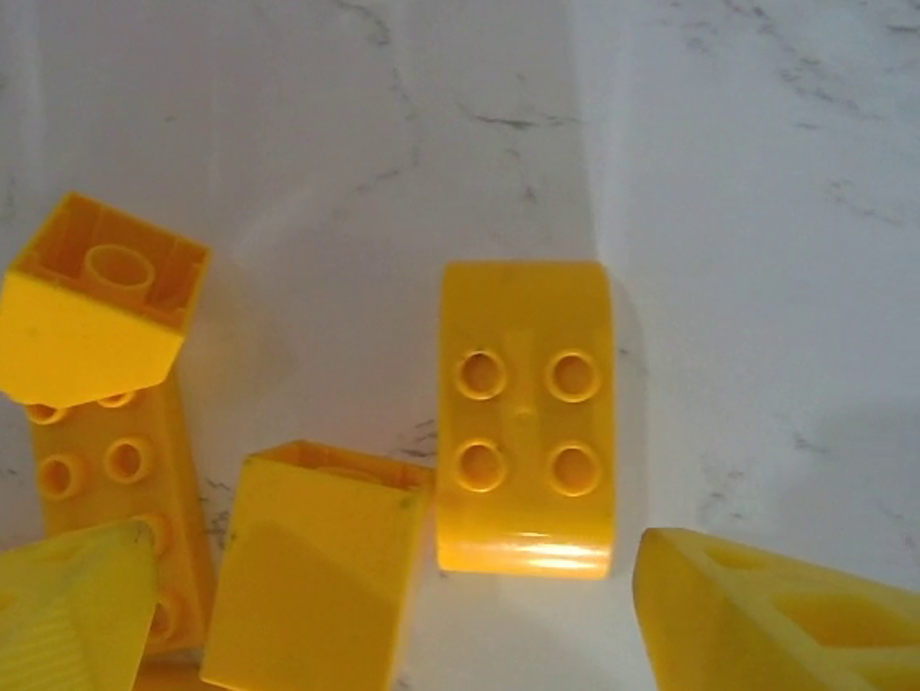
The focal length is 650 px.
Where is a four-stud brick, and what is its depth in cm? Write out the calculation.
Position in the image: (526, 416)
Opposite edges: (525, 261), (525, 574)
Span in pixels = 574 − 261 = 313 px
Physical span ≈ 5.8 cm
Depth = focal length × physical span / span in pixels = 650 × 5.8 / 313 = 12.0 cm
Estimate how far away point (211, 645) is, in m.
0.109
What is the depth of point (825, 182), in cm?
13.1
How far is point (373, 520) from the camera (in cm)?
10.6
